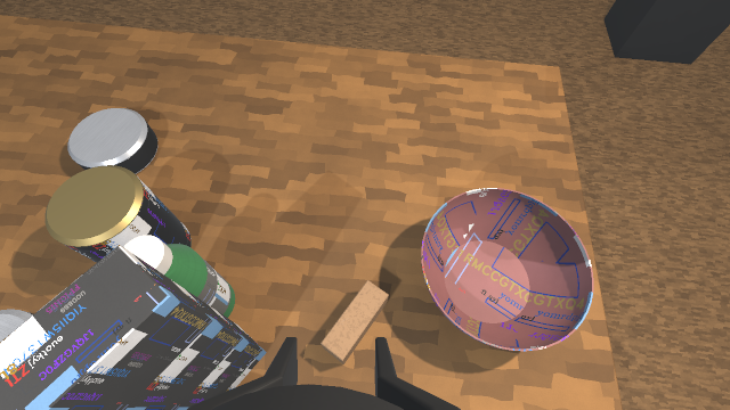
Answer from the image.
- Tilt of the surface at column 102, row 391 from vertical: 0°
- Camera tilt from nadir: 28°
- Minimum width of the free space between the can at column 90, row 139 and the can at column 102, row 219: 0.07 m
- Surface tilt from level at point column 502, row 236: 51°
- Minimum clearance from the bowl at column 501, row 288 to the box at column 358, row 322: 0.04 m
